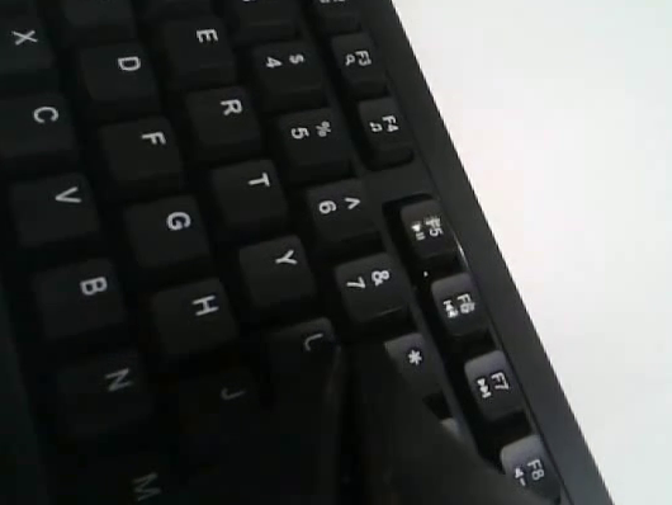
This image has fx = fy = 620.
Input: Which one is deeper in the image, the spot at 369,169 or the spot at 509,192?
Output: The spot at 509,192.
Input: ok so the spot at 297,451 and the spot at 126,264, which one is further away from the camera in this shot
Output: The spot at 126,264.
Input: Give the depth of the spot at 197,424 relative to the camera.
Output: 0.118 m.
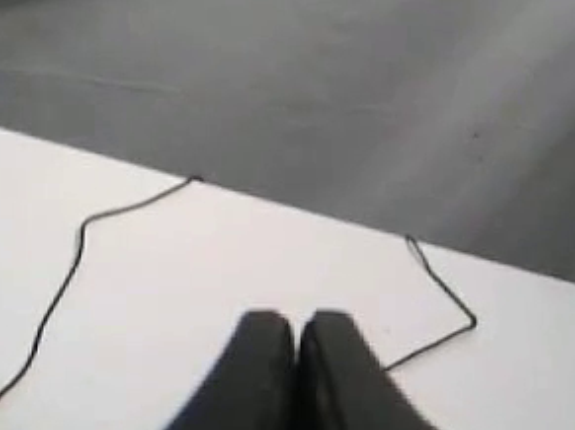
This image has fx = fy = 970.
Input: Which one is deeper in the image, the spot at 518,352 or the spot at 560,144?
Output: The spot at 560,144.
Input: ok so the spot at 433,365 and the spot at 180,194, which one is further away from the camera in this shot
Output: The spot at 180,194.
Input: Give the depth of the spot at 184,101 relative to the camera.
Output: 1.322 m.
